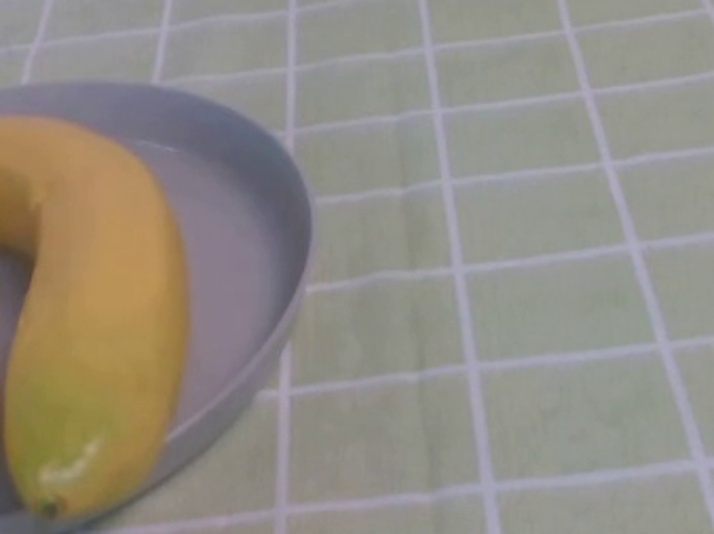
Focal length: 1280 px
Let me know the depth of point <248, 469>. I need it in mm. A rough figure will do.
302mm
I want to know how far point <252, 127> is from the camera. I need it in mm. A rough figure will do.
390mm
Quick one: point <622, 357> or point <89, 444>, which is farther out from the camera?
point <622, 357>
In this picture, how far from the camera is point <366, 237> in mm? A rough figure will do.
367mm
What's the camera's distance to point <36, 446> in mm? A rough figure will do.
250mm
